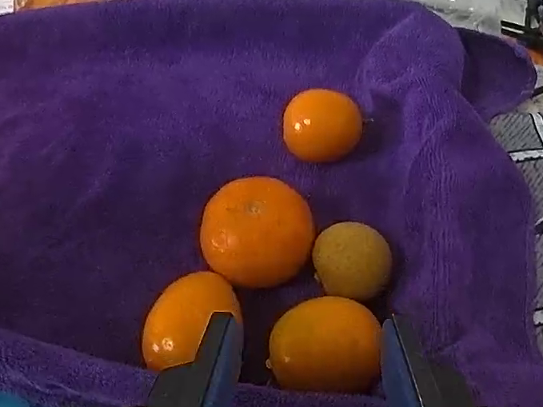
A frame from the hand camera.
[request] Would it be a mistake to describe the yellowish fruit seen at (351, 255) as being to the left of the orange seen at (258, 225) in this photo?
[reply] yes
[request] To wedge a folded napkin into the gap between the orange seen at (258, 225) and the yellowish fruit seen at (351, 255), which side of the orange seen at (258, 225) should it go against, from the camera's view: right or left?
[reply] right
